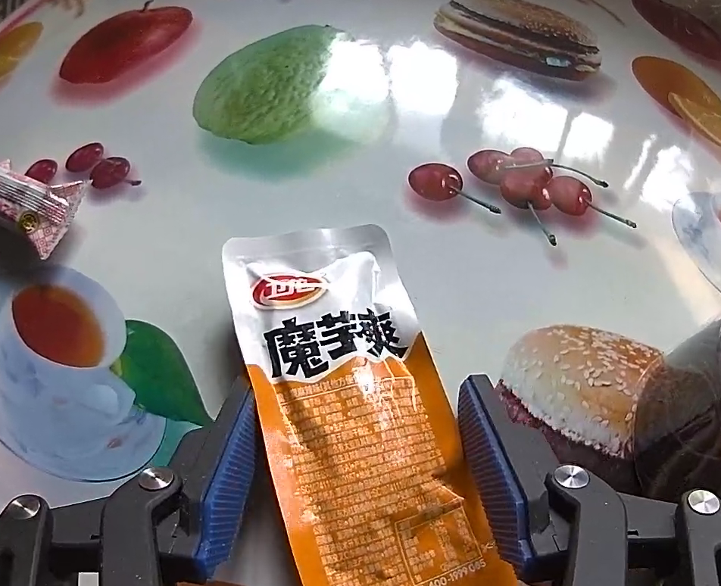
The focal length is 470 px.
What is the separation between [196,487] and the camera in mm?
75

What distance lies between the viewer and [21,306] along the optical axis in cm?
13.9

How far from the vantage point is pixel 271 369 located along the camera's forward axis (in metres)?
0.12

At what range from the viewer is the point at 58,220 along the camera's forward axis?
143mm

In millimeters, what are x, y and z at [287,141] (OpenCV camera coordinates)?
(-28, -58, 172)

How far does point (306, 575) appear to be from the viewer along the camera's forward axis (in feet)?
0.31

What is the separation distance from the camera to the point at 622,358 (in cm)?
13.0

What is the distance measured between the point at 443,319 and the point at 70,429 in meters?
0.12

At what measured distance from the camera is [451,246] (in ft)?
0.49

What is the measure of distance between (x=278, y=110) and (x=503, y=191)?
96mm

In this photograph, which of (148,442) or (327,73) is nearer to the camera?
(148,442)

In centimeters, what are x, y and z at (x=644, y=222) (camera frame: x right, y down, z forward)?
(10.9, -2.5, 15.4)

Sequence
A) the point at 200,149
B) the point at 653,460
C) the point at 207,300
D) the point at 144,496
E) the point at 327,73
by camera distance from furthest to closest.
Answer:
the point at 327,73 → the point at 200,149 → the point at 207,300 → the point at 653,460 → the point at 144,496

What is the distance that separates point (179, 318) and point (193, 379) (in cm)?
2.1

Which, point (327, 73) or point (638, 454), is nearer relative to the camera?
point (638, 454)

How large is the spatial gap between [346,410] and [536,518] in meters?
0.06

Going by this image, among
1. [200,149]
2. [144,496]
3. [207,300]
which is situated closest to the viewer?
[144,496]

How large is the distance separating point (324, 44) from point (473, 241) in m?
0.13

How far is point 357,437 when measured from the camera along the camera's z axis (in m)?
0.11

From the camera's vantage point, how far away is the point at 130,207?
0.16 m

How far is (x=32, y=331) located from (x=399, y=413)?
0.13m

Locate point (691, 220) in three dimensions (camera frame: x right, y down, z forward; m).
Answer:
(0.135, -0.028, 0.154)

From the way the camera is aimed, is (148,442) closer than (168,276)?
Yes
